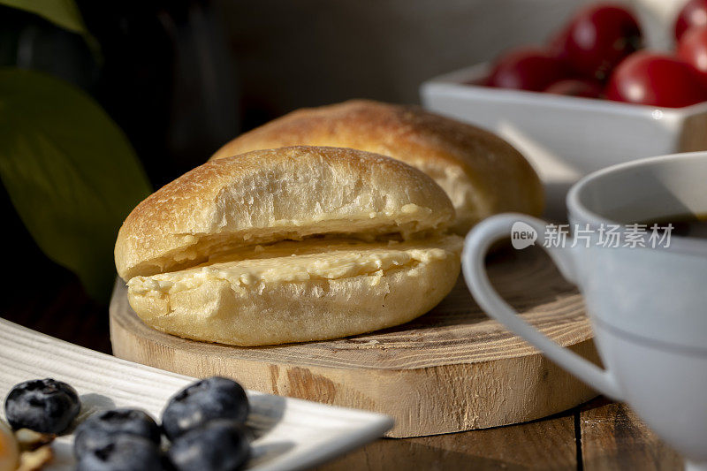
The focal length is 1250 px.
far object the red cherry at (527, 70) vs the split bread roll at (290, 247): The red cherry.
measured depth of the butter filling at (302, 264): 385 millimeters.
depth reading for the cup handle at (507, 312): 316 millimeters.
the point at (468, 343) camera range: 375 millimeters.
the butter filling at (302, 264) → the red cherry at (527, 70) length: 188 millimeters.
